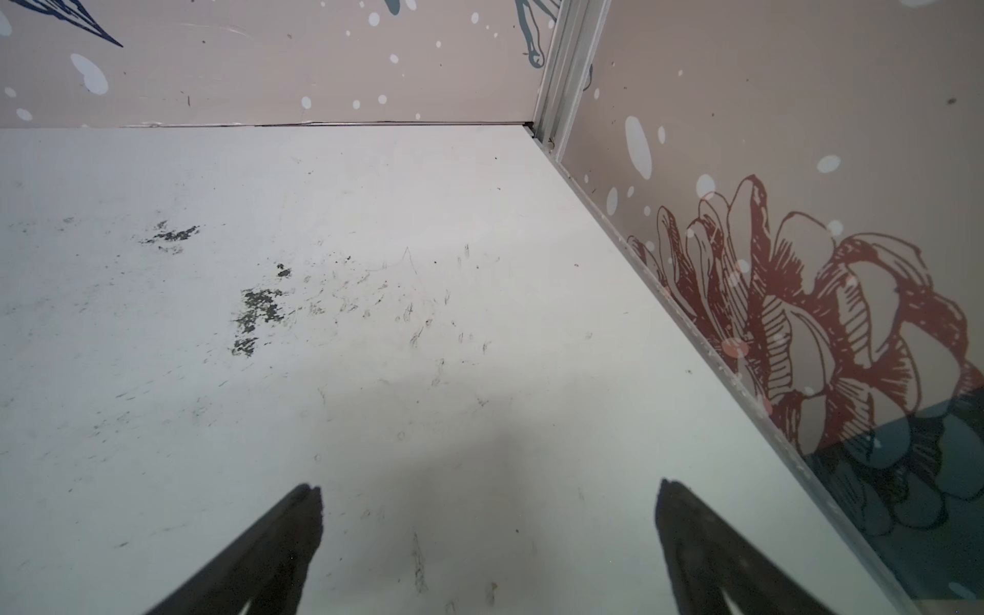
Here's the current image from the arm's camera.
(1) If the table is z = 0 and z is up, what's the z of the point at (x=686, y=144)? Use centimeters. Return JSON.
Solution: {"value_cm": 7.1}
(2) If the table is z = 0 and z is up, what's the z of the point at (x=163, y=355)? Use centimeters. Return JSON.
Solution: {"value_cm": 0.0}
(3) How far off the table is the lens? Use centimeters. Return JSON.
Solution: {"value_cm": 18.8}
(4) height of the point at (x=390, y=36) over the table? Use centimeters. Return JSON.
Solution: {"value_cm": 6.5}
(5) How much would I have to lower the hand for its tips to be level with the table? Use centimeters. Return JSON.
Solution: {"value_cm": 8.4}
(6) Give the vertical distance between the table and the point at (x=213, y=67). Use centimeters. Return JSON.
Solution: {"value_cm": 3.1}
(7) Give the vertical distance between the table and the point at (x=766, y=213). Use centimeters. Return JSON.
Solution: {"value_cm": 7.0}
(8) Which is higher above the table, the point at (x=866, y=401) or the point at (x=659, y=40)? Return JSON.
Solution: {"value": "point at (x=659, y=40)"}
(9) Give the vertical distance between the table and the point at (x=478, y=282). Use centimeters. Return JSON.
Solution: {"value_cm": 0.0}
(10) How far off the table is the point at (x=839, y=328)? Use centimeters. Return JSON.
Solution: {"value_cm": 4.6}
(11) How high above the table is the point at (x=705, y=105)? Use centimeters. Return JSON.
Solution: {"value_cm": 10.1}
